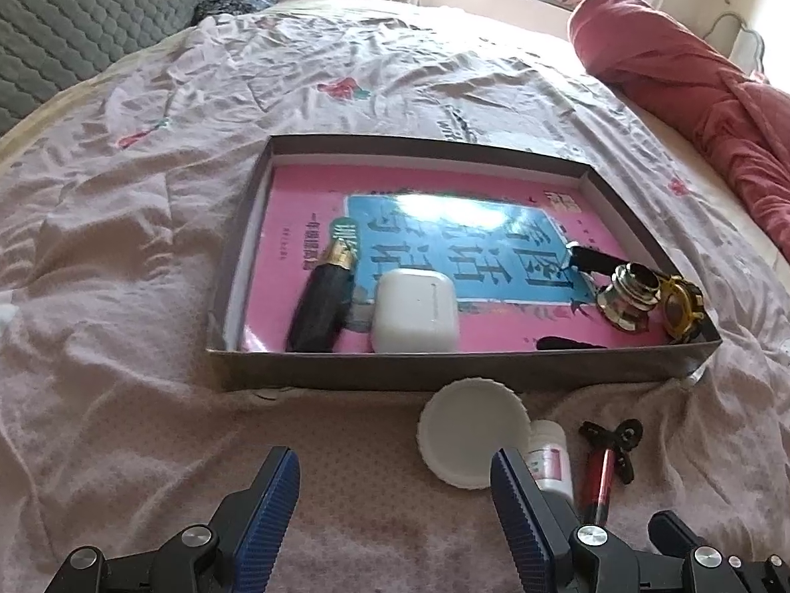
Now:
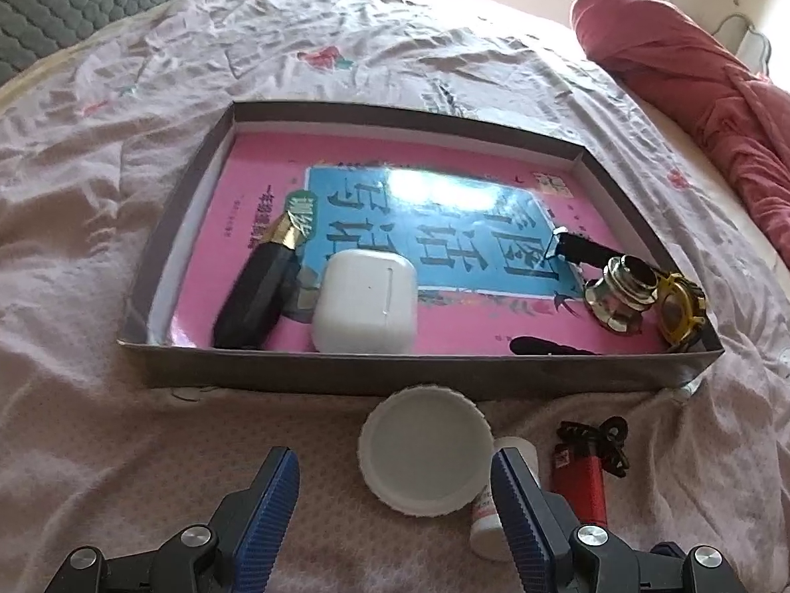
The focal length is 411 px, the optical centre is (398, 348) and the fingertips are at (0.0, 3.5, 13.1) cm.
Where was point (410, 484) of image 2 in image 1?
[462, 463]
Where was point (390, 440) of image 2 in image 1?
[444, 426]
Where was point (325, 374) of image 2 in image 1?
[384, 373]
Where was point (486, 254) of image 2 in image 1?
[510, 268]
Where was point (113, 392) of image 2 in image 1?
[199, 395]
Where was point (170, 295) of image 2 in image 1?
[238, 312]
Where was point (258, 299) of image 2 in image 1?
[324, 313]
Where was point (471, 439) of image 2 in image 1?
[512, 422]
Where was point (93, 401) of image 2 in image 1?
[180, 403]
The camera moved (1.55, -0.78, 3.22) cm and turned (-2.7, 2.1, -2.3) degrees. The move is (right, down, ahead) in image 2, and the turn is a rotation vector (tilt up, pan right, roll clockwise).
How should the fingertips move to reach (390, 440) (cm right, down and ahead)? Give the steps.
Same point in image 1: (444, 426)
Lens distortion: small
With the camera's turn undone = (444, 426) rotated by (2.7, -2.1, 2.3) degrees = (426, 407)
Parallax in x = 426 − 390 = 36 px
Pixels from centre = 426 − 398 = 28 px
Depth = (focal length × move right − pixels from centre × move ahead) ÷ parallax = (411 × 1.55 − 28 × 3.22) ÷ 36 = (637.05 − 90.16) ÷ 36 = 546.89 ÷ 36 = 15.2 cm
Right of the camera = (x − centre x) × depth ÷ focal length = (390 − 398) × 15.2 ÷ 411 = -0.3 cm
Down from the camera = (y − centre y) × depth ÷ focal length = (440 − 348) × 15.2 ÷ 411 = 3.4 cm
From the fingertips = (right, down, depth) − fingertips = (-0.3, 3.4, 15.2) − (0.0, 3.5, 13.1) = (-0.3, -0.1, 2.1) cm
Between the fingers? no
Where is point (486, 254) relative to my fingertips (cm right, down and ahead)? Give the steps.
Same point in image 1: (510, 268)
Lens distortion: too large to triangulate
Depth ≈ 23.4 cm
Right of the camera ≈ 5.2 cm
Down from the camera ≈ -5.6 cm
From the fingertips = (right, down, depth) − fingertips = (5.2, -5.6, 23.4) − (0.0, 3.5, 13.1) = (5.2, -9.1, 10.3) cm
Between the fingers? no
